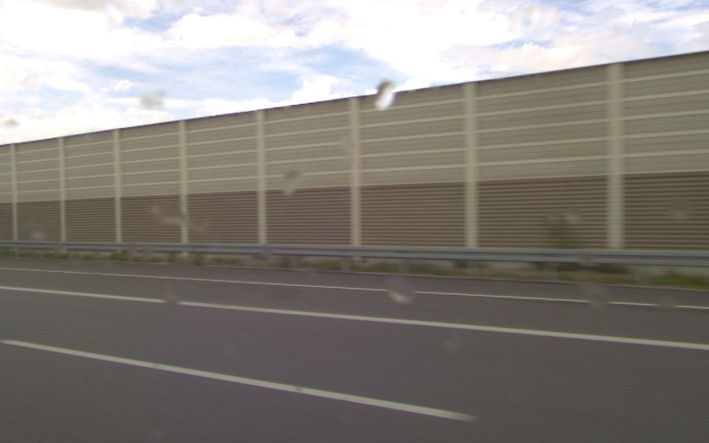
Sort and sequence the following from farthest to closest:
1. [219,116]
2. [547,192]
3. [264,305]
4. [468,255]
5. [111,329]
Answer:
[219,116] → [547,192] → [468,255] → [264,305] → [111,329]

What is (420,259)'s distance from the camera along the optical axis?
1848 centimetres

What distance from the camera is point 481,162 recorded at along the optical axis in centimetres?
1881

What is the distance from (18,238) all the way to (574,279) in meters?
27.2

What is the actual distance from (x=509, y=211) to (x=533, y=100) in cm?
328

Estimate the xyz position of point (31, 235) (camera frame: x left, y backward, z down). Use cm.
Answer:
(1677, -2884, 73)

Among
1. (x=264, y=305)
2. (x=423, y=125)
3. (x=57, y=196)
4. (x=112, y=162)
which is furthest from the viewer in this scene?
(x=57, y=196)

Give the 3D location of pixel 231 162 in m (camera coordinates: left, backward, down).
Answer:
(4.96, -23.11, -2.31)

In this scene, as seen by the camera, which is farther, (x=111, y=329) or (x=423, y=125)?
(x=423, y=125)

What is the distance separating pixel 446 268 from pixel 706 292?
724 cm

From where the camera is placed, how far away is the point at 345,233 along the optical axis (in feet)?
68.1

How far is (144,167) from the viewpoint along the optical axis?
995 inches

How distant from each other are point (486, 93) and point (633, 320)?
1080cm

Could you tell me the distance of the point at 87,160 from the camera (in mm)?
26961

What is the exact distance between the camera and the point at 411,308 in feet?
33.6

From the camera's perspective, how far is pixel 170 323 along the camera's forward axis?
8.66 meters

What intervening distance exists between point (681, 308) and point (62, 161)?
87.6ft

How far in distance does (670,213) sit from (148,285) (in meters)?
13.7

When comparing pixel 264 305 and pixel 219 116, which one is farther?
pixel 219 116

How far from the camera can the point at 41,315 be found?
9224 mm

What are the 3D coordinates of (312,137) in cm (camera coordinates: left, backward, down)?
(156, -2144, -298)

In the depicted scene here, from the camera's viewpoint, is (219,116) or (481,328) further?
(219,116)

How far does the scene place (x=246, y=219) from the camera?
22.6m
